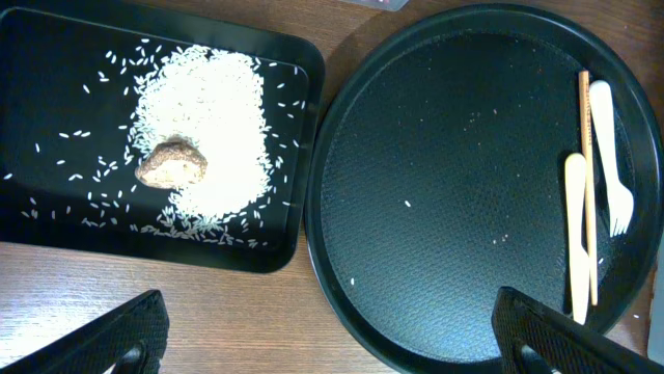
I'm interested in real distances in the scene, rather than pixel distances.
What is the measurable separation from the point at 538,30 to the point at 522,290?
259mm

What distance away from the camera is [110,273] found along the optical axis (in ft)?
0.955

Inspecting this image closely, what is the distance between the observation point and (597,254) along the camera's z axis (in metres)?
0.355

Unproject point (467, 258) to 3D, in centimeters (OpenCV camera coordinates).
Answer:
(13.4, 7.0, 33.5)

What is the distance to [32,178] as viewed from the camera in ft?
0.899

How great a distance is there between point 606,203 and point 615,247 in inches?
1.98

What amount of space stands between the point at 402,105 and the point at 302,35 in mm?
110

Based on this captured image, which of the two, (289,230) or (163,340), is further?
(289,230)

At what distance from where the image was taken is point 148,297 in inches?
3.45

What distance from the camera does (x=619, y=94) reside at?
0.337m

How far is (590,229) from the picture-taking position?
0.347 m

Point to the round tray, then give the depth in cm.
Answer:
(436, 209), 32.7 cm

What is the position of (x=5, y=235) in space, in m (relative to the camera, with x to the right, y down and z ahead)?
(-0.250, 0.036, 0.254)

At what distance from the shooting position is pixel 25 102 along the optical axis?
0.887 ft

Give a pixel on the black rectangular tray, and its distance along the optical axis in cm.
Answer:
(52, 62), 27.2 cm

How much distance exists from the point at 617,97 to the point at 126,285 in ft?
1.659

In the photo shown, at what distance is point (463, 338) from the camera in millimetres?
342

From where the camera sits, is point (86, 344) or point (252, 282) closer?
point (86, 344)

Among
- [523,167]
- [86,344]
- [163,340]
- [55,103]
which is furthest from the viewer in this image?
[523,167]
